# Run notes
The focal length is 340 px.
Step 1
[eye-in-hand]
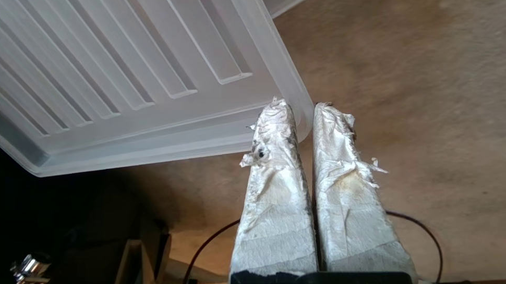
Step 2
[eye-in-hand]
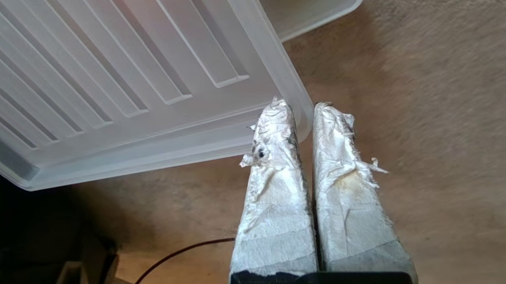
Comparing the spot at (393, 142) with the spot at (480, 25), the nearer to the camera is the spot at (480, 25).
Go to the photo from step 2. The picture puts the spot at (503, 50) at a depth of 23.7cm.
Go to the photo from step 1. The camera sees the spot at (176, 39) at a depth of 17.2cm.
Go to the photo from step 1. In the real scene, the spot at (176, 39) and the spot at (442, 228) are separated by 65.2cm, point to point.
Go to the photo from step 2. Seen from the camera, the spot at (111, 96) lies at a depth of 20.8cm.
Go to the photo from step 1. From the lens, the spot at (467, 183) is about 47.8cm away.
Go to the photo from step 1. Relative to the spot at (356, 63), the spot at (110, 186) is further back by 22.1cm.
